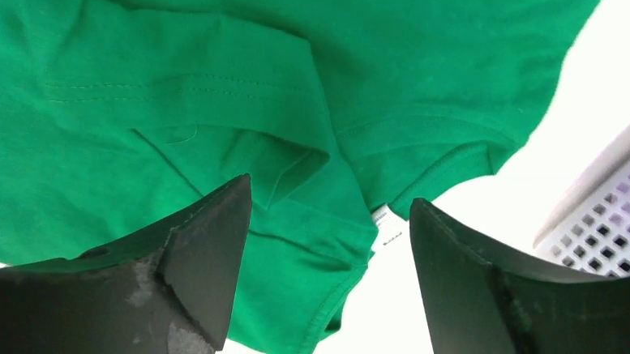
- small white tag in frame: True.
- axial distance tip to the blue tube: Can't see any blue tube.
